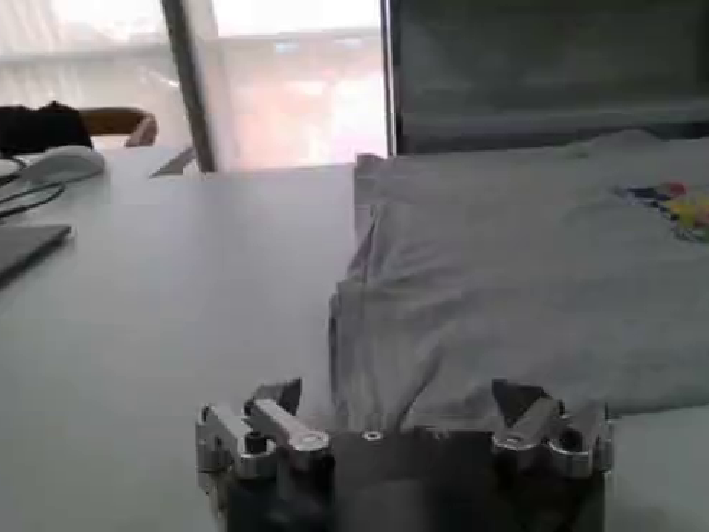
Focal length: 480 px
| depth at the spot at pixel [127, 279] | 376 mm |
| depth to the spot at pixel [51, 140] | 1537 mm |
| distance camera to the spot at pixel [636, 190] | 455 mm |
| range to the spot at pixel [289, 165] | 1798 mm |
